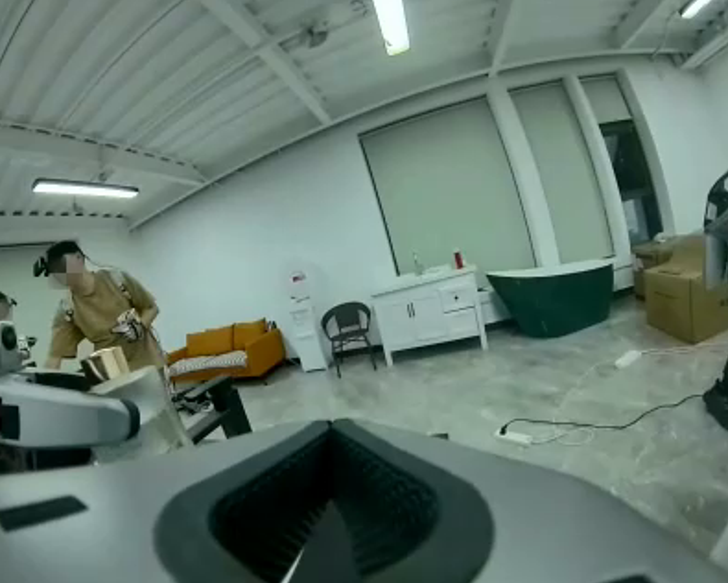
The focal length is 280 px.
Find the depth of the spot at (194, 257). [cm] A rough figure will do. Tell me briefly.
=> Looking through the camera, the spot at (194, 257) is about 366 cm away.
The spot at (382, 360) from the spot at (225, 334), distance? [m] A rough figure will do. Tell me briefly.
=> The real-world distance between the spot at (382, 360) and the spot at (225, 334) is approximately 2.18 m.
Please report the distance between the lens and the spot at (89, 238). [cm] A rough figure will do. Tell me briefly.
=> The spot at (89, 238) lies at roughly 308 cm from the camera.
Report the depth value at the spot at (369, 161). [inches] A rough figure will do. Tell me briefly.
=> Measured from the camera, the spot at (369, 161) is 123 in away.
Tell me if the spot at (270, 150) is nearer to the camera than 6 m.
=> yes
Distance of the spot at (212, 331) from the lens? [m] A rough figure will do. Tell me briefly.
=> The range from the camera to the spot at (212, 331) is 3.59 m.
